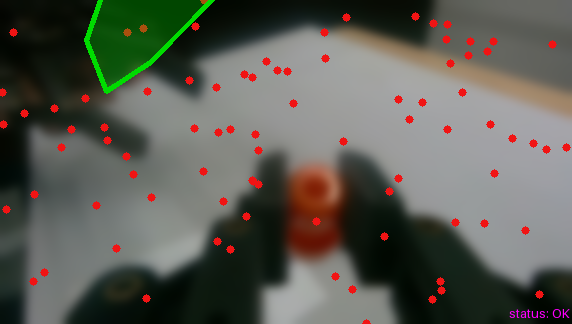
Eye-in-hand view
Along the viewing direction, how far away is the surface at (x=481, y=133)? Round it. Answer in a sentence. I'd say 0.32 metres.
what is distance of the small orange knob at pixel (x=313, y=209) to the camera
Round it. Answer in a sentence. I'd say 0.09 metres.
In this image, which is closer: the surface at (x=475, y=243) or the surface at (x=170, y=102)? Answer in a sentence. The surface at (x=475, y=243) sits closer.
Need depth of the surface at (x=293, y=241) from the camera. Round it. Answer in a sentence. I'd say 0.10 metres.
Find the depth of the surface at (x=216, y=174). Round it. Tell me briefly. About 0.30 metres.
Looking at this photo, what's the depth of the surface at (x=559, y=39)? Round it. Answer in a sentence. The depth is 1.25 metres.
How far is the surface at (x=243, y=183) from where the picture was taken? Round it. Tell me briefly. Around 0.29 metres.
